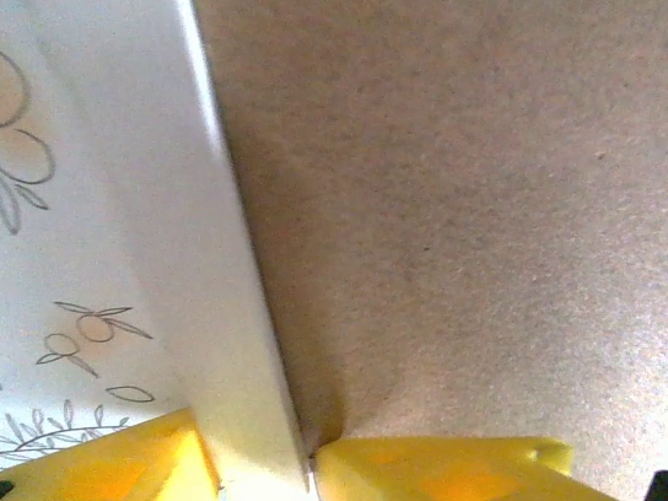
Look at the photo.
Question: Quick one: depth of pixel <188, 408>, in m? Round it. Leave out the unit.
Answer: 0.10

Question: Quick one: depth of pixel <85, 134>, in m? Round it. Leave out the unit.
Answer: 0.07

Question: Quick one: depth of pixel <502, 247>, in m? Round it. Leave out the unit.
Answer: 0.08

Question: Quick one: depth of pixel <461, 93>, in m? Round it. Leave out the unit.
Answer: 0.06

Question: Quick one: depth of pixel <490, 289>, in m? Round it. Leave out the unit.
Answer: 0.08

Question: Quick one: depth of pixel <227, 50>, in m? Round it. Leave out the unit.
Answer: 0.06

